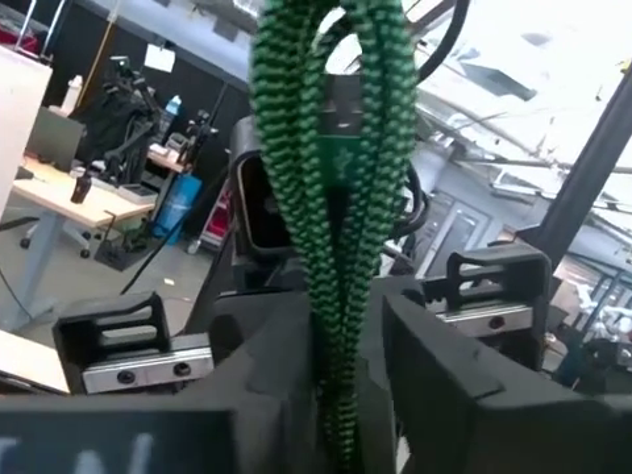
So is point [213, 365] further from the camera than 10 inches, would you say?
No.
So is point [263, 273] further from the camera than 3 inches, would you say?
Yes.
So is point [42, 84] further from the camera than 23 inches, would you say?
No.
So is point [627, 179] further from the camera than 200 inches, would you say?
No.
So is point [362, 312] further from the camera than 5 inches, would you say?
No.
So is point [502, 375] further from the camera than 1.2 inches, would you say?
Yes.
